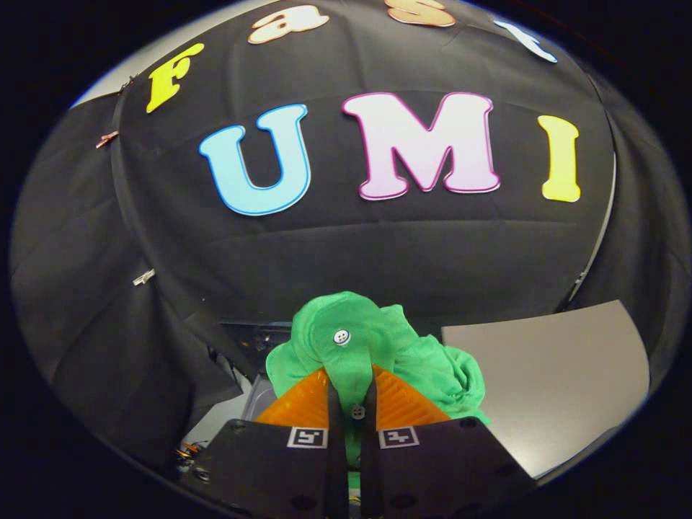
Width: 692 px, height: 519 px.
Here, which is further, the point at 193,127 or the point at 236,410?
the point at 236,410

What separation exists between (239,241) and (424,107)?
653 millimetres

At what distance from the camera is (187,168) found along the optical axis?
0.55 m

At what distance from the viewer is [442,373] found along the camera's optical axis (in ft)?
0.41

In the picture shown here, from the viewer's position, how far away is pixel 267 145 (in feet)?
1.66

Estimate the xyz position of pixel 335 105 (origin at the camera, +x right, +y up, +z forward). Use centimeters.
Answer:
(-2.9, 41.3, 43.9)

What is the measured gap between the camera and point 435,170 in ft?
1.62

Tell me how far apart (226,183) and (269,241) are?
233 millimetres

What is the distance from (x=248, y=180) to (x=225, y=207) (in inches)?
4.70

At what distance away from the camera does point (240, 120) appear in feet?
1.54

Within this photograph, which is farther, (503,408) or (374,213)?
(374,213)

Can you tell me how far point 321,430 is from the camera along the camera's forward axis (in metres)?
0.06

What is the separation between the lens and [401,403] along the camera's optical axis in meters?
0.08

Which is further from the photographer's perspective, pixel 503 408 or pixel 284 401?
pixel 503 408

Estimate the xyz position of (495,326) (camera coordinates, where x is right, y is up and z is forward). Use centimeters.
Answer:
(20.9, -10.5, 27.1)

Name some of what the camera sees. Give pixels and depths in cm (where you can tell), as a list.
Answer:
- bunched green garment (378, 347): 13.9 cm
- black cloth wall (104, 288)
- flat grey bench (551, 375)
- green clothes (424, 360): 13.4 cm

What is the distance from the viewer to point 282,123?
472 mm

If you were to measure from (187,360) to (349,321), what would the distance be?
4.078 feet
